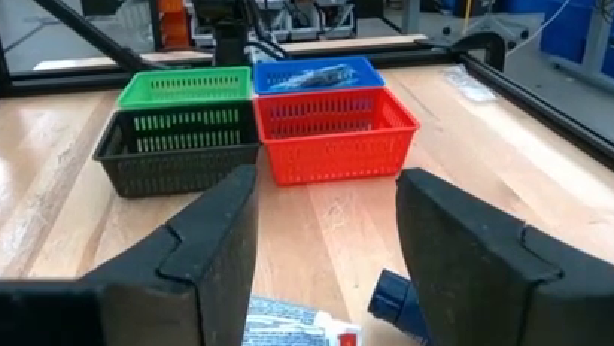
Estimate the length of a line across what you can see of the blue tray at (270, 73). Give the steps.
Real size ≈ 15.0 cm
Opposite edges: (253, 79), (377, 70)
Apparent size = √((377 - 253)² + (79 - 70)²) = 124 px
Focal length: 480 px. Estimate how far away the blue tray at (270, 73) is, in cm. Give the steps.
Depth = focal length × real size / apparent size = 480 × 15.0 / 124 = 58.1 cm
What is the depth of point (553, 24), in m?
3.179
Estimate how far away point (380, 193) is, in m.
0.452
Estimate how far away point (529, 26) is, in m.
3.585
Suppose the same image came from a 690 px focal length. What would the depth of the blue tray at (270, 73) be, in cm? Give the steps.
Depth = focal length × real size / apparent size = 690 × 15.0 / 124 = 83.5 cm
